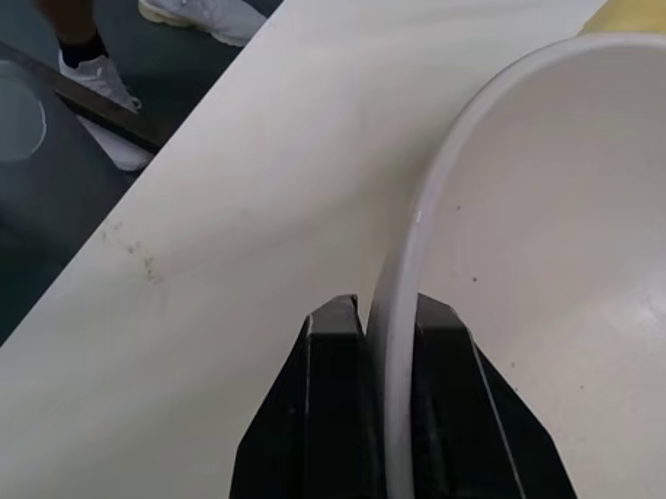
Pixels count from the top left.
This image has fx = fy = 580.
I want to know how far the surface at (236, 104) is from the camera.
31cm
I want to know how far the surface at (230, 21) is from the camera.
114cm
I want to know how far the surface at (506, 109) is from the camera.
10cm
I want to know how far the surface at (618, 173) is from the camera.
13cm
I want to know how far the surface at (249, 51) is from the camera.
33cm
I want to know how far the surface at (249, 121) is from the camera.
31cm
